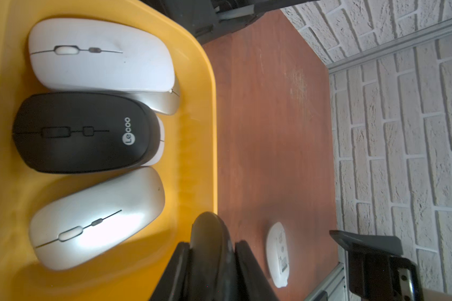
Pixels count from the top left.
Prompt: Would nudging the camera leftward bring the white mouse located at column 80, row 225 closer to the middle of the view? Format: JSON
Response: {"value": "yes"}

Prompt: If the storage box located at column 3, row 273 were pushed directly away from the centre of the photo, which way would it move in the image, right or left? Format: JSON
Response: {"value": "left"}

